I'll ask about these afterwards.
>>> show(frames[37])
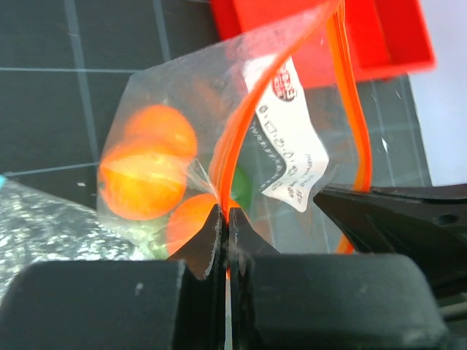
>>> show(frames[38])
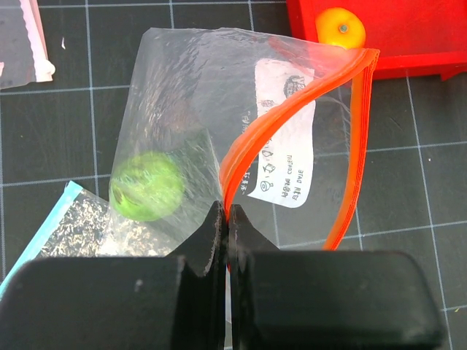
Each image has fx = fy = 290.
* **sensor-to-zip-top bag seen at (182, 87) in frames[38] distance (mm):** 307
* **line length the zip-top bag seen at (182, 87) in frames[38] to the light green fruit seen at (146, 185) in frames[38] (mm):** 112
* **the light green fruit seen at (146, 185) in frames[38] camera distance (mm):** 306
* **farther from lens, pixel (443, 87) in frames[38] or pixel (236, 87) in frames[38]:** pixel (443, 87) in frames[38]
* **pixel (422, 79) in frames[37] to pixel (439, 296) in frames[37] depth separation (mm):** 501
